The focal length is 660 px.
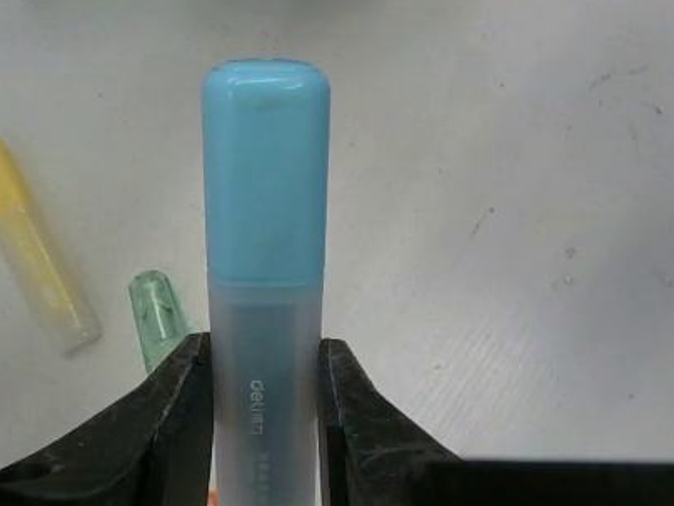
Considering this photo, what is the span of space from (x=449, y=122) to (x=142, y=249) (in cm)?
18.1

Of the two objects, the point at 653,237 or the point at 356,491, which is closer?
the point at 356,491

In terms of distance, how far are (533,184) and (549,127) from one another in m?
0.035

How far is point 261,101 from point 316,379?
60 millimetres

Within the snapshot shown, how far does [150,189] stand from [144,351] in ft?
0.283

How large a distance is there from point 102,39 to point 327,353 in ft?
0.977

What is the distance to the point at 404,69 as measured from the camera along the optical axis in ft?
1.232

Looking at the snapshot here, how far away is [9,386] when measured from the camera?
31.5 centimetres

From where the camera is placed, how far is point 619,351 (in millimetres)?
354

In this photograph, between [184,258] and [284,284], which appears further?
[184,258]

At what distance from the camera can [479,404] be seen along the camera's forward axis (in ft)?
1.116

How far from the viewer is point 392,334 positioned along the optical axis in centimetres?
34.3

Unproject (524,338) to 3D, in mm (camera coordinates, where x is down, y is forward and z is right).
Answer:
(45, 350, 98)

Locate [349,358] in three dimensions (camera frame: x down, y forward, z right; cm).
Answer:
(2.0, 12.7, 0.2)

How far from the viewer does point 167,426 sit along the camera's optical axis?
0.293ft

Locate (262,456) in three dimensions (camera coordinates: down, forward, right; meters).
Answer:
(0.045, 0.143, -0.017)

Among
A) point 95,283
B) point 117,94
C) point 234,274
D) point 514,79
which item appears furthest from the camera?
point 514,79

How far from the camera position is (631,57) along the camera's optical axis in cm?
39.3

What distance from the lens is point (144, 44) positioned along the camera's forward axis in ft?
1.186

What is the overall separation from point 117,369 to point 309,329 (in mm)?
221

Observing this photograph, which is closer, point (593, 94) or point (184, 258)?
point (184, 258)

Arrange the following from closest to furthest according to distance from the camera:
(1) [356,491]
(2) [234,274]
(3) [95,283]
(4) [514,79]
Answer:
1. (1) [356,491]
2. (2) [234,274]
3. (3) [95,283]
4. (4) [514,79]

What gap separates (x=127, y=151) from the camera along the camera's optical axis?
0.348m
